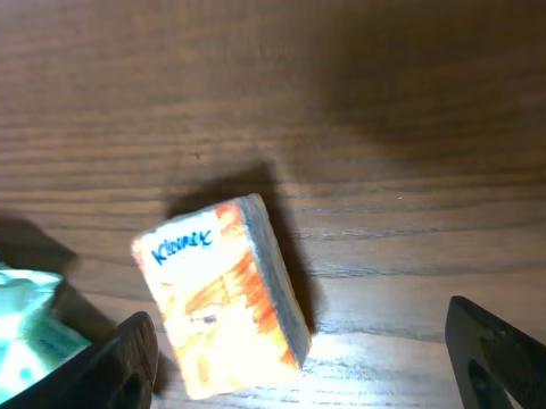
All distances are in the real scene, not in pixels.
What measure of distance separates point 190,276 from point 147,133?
7.5cm

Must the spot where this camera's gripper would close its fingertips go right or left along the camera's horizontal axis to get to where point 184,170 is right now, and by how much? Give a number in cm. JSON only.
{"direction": "left", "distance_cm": 4.5}

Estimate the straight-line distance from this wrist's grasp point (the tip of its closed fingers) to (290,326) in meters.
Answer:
0.056

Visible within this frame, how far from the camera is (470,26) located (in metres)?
0.138

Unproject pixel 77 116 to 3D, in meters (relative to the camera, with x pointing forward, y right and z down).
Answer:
(0.186, -0.096, -0.044)

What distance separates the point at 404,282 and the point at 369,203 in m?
0.037

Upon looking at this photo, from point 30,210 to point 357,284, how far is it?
0.172 meters

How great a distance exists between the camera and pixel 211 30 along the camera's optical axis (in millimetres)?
164

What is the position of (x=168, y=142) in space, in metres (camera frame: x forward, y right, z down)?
(0.175, -0.048, -0.029)

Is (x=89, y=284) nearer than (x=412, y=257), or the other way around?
(x=412, y=257)

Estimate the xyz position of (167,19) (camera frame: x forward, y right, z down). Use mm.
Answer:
(169, -48, -84)

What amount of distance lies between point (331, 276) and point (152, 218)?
0.090 m

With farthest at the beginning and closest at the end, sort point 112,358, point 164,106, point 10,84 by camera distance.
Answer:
1. point 10,84
2. point 164,106
3. point 112,358

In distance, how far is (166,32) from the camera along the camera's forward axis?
169 mm

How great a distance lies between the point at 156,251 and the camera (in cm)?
14.8

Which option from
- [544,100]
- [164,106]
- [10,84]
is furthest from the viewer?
[10,84]

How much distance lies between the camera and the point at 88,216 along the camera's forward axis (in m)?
0.191

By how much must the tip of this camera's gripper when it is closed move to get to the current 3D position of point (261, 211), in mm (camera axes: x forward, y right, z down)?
(63, -9, -31)

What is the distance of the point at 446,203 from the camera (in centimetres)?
14.7

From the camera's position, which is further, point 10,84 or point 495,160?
point 10,84

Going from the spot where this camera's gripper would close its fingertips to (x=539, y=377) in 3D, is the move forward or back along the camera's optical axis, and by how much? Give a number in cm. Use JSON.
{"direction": "back", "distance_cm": 3.7}

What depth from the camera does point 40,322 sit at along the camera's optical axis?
0.188 metres

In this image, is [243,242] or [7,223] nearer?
[243,242]

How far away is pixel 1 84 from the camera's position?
19.5cm

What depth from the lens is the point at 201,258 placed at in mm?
143

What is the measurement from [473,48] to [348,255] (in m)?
0.097

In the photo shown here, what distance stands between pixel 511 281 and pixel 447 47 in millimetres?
97
